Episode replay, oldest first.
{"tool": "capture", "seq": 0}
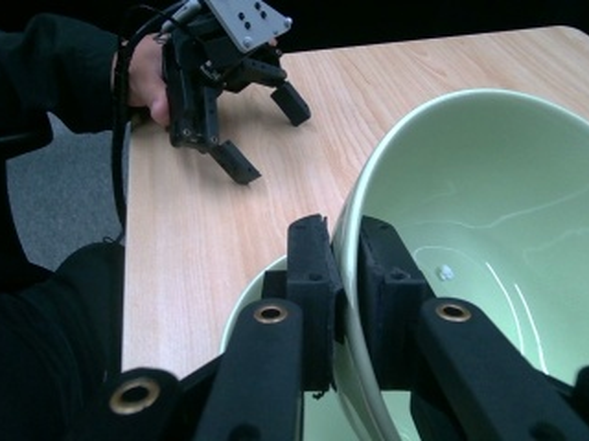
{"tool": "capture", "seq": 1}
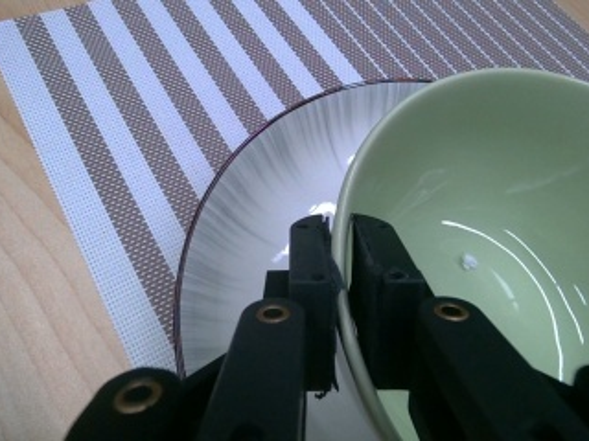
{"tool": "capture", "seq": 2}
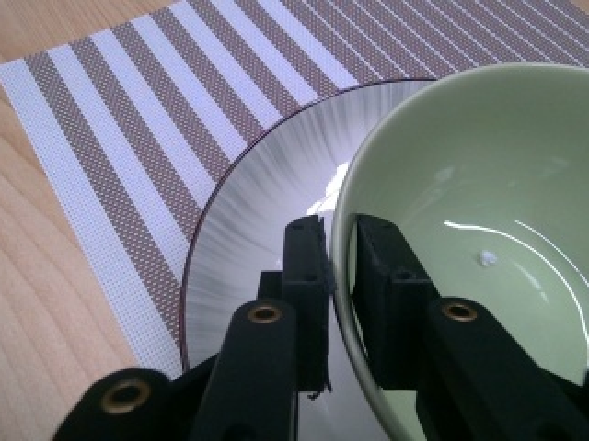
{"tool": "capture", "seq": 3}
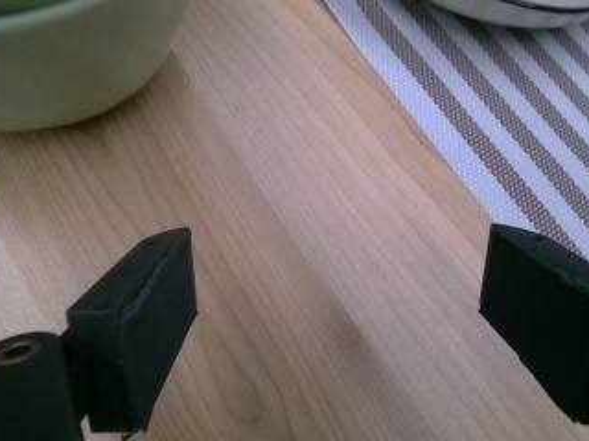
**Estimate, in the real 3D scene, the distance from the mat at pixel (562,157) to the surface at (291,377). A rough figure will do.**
approx 15cm

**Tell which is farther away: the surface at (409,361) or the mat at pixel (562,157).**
The mat at pixel (562,157) sits farther back.

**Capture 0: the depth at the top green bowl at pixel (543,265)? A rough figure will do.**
Close to 15cm.

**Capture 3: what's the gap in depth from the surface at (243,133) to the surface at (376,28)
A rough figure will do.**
Close to 3cm.

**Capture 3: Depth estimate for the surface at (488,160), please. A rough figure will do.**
Approximately 17cm.

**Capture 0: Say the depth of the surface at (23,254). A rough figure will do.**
Its depth is about 47cm.

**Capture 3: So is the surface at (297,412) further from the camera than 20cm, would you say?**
No

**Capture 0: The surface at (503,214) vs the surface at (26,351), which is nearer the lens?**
The surface at (503,214) is in front.

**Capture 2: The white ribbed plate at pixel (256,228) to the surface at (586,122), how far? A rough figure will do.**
Around 11cm.

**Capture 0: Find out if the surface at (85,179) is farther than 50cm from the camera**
Yes

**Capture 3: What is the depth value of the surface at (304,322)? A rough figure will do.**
Maybe 13cm.

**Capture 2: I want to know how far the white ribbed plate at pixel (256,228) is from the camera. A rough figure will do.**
I'd say 15cm.

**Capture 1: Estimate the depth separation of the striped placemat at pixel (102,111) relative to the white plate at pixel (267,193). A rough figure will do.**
It's 3cm farther away.

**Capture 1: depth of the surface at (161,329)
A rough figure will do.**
It's roughly 15cm from the lens.

